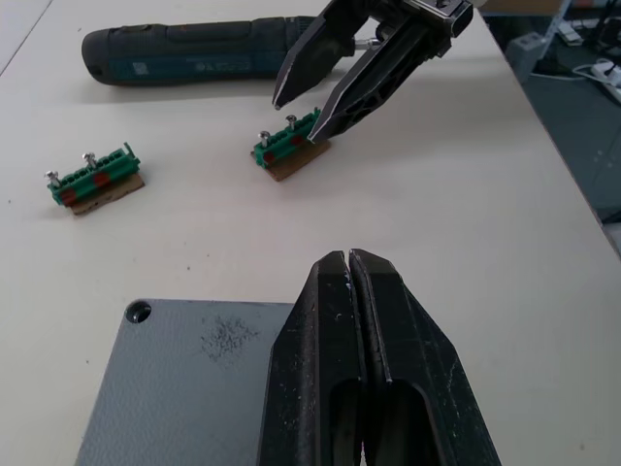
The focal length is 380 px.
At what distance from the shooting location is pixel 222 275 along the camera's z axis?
18.7 cm

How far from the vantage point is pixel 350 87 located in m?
0.18

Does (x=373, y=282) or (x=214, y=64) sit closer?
(x=373, y=282)

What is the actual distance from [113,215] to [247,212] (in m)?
0.07

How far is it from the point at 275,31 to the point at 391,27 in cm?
8.1

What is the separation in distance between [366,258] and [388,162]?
0.15m

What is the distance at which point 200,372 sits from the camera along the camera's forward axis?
108 millimetres

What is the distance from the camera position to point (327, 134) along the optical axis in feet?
0.65

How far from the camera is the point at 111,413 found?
103 mm

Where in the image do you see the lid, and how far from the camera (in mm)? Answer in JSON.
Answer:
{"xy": [184, 387], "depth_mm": 106}

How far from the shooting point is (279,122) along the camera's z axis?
248 mm

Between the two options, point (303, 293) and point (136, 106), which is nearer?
point (303, 293)

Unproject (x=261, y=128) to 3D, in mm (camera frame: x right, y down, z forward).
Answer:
(-33, -66, 246)

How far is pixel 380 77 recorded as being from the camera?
18.3cm

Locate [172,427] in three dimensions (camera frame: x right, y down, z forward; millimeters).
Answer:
(-37, 52, 100)

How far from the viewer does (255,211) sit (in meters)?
0.21

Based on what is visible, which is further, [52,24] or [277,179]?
[52,24]
